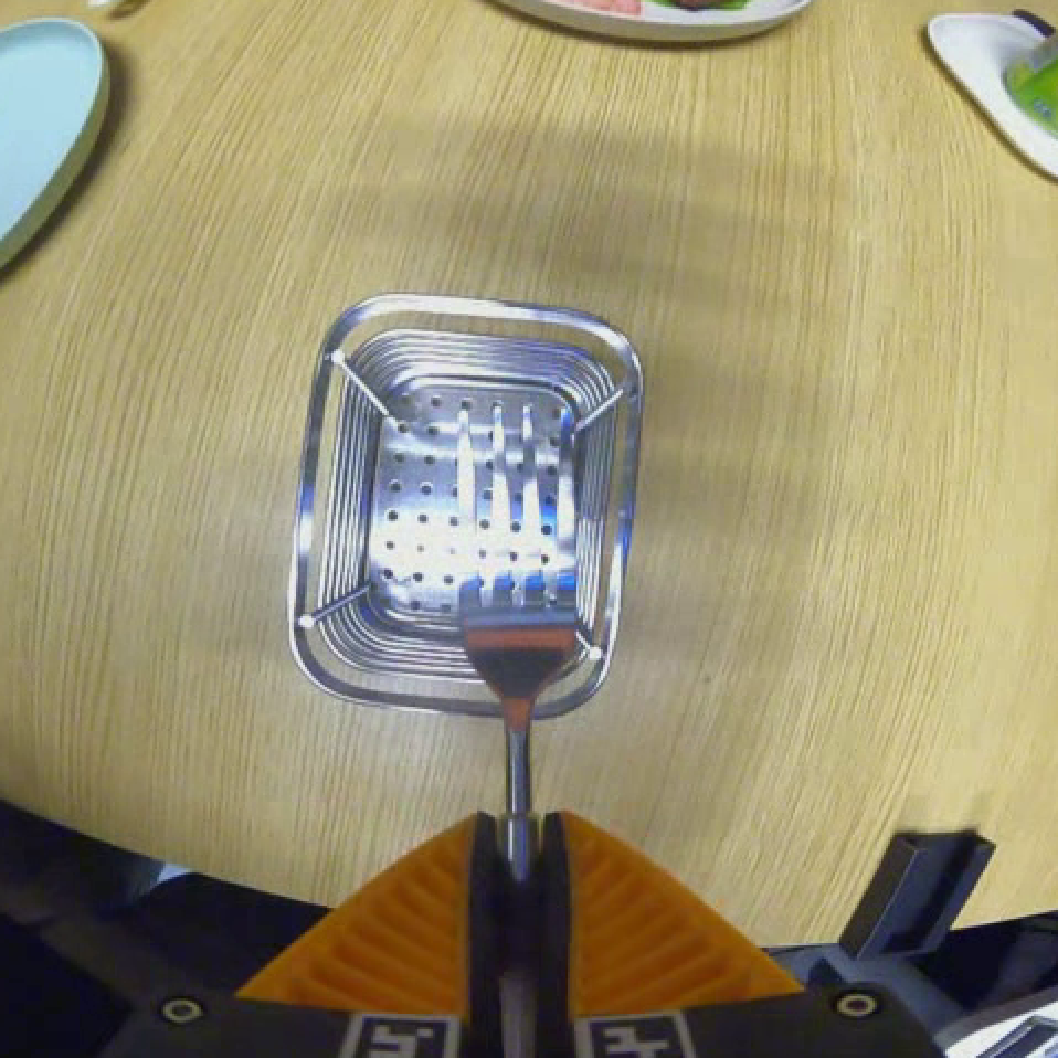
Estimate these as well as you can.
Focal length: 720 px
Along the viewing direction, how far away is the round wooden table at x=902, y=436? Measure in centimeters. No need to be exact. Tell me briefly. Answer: The camera sees the round wooden table at x=902, y=436 at a depth of 26cm.
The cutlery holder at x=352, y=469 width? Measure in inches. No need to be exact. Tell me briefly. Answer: The width of the cutlery holder at x=352, y=469 is 5in.
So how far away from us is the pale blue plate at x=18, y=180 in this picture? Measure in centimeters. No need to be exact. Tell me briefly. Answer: From the viewpoint of this photo, the pale blue plate at x=18, y=180 is 25cm away.
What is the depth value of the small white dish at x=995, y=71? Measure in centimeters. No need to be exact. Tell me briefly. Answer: From the lens, the small white dish at x=995, y=71 is about 26cm away.
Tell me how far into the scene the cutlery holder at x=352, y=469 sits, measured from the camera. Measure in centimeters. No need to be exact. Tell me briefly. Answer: Along the camera's viewing axis, the cutlery holder at x=352, y=469 is 26cm out.
